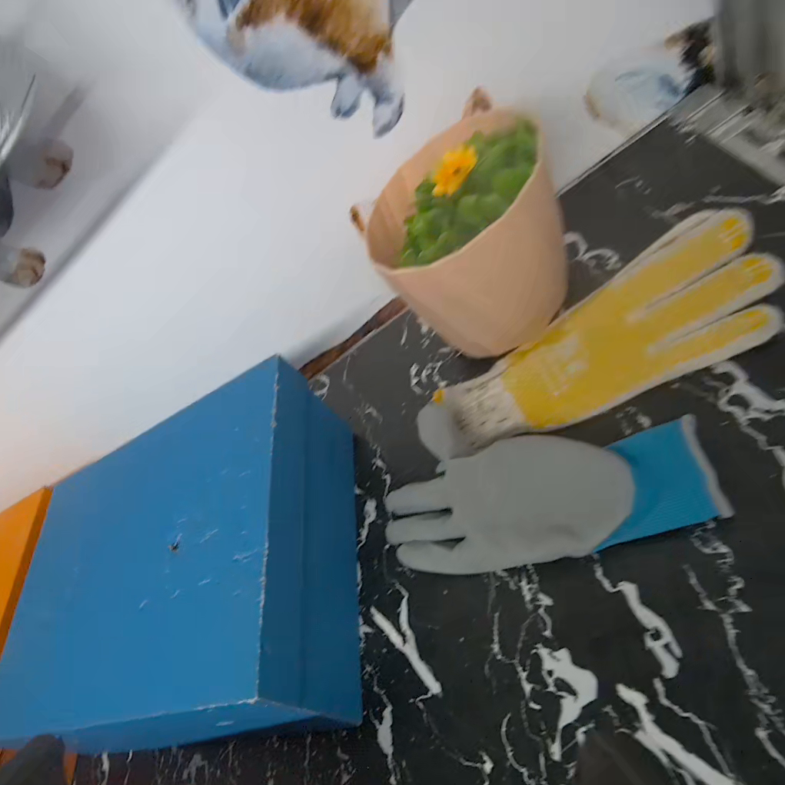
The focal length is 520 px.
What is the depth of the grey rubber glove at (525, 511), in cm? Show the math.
Real span ≈ 14.7 cm
Edge pixels: (405, 485), (613, 530)
Span in pixels = √((613 − 405)² + (530 − 485)²) = 213 px
Depth = focal length × real span ÷ span in pixels = 520 × 14.7 ÷ 213 = 35.9 cm
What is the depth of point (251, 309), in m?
0.553
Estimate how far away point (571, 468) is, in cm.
33.0
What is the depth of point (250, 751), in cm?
42.1
